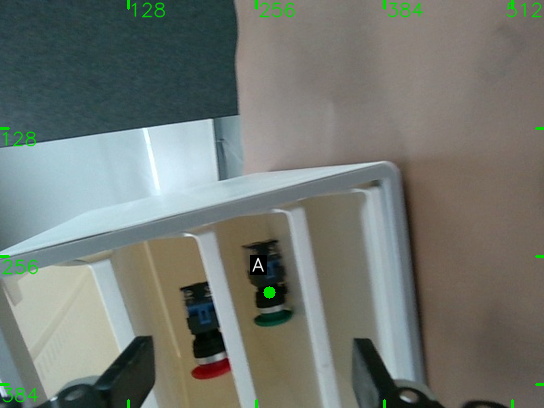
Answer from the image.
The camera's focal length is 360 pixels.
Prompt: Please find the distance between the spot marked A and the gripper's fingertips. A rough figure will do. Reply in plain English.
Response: Measured from the fingertips, the spot marked A is 17 cm away.

